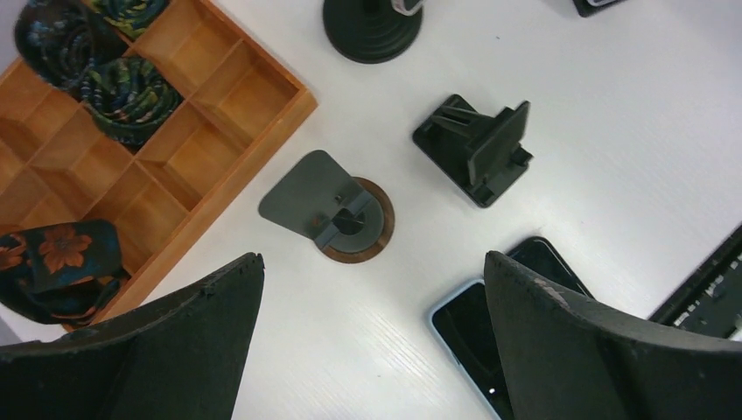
- the small black stand at [372, 32] fingertip range: 335mm
- closer_to_gripper the smaller black stand at [470, 142] or the phone at [459, 315]: the smaller black stand
